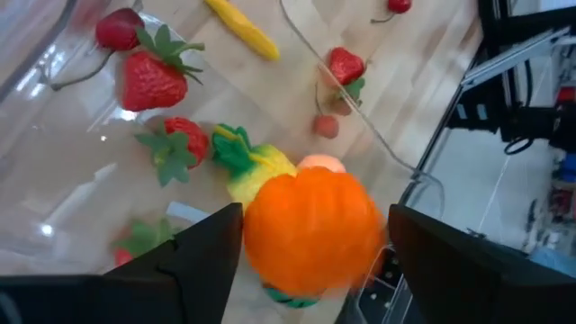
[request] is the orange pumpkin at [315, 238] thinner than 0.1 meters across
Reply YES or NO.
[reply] YES
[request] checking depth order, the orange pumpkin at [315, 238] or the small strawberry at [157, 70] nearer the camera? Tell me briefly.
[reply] Looks like the orange pumpkin.
